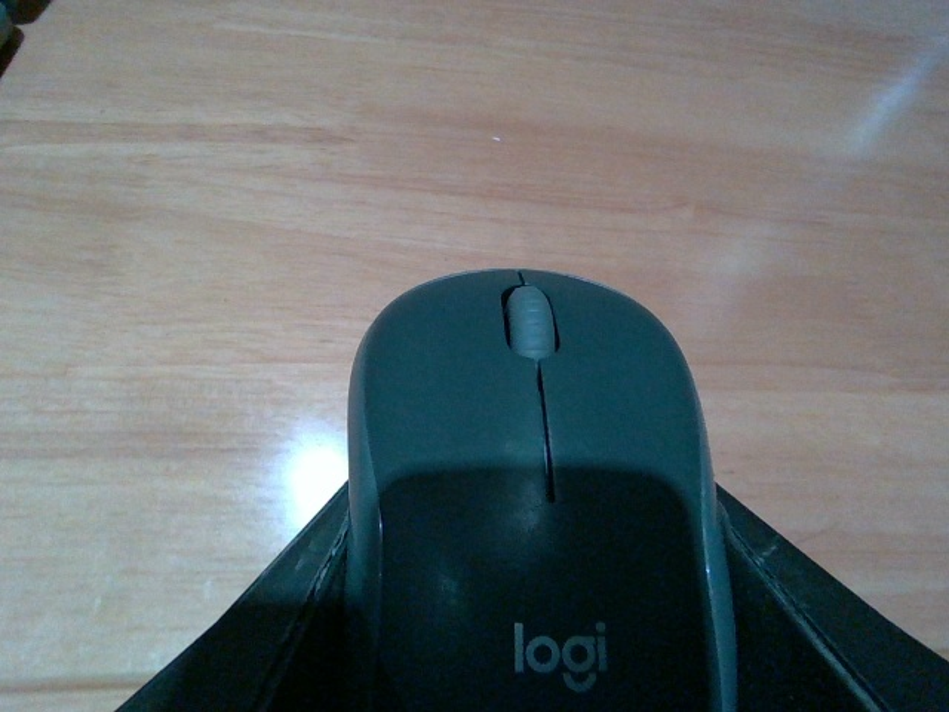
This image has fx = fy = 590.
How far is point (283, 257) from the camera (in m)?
0.173
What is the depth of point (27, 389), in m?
0.139
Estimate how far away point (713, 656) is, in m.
0.072
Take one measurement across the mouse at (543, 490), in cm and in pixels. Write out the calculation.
Physical span ≈ 5.1 cm
Opposite edges: (349, 490), (713, 490)
Span in pixels = 713 - 349 = 364 px
